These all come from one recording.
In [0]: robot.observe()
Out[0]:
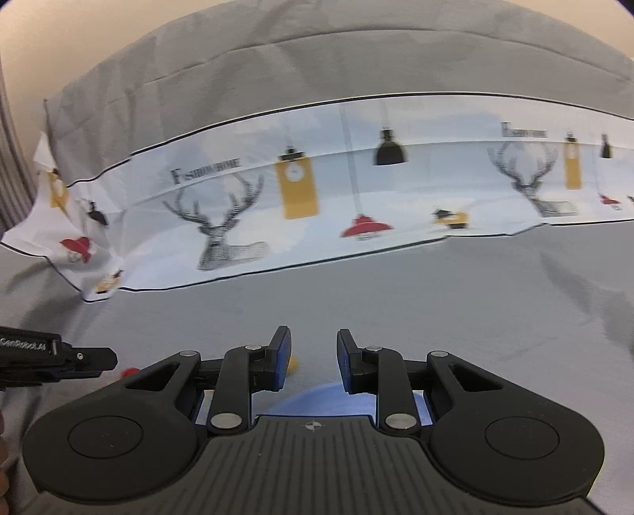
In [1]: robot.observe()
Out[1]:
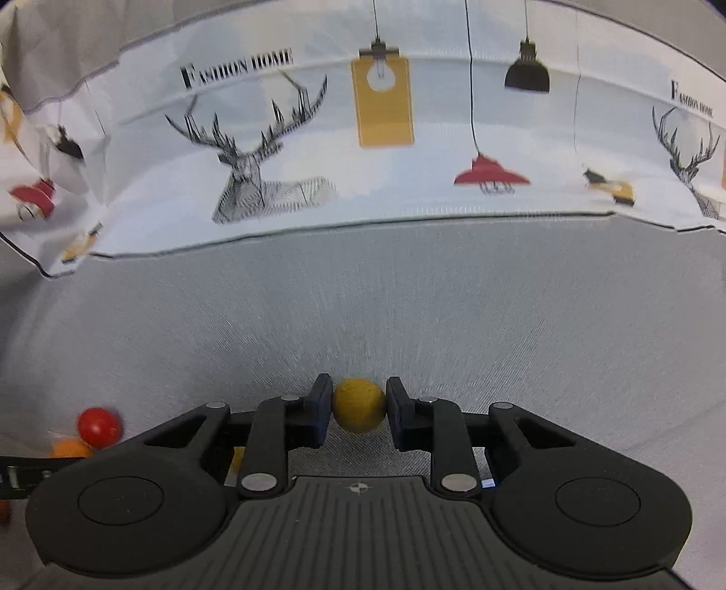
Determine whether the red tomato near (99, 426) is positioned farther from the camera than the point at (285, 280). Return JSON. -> {"answer": false}
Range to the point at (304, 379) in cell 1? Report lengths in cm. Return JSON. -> {"answer_cm": 20.3}
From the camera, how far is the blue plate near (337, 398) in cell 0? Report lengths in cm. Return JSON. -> {"answer_cm": 24.8}
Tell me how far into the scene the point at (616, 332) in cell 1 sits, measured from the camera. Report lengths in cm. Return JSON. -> {"answer_cm": 19.5}
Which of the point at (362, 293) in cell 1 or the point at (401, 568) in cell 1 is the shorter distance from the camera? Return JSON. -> {"answer": "point at (401, 568) in cell 1"}
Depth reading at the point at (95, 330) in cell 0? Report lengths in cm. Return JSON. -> {"answer_cm": 37.0}
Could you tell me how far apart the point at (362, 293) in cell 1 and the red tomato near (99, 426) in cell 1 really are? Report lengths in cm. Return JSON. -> {"answer_cm": 20.6}
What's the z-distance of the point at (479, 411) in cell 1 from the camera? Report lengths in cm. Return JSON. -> {"answer_cm": 18.1}
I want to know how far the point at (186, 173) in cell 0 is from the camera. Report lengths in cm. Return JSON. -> {"answer_cm": 48.9}
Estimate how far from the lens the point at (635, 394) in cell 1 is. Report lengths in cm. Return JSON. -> {"answer_cm": 16.7}
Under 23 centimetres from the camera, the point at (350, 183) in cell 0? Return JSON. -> {"answer": false}
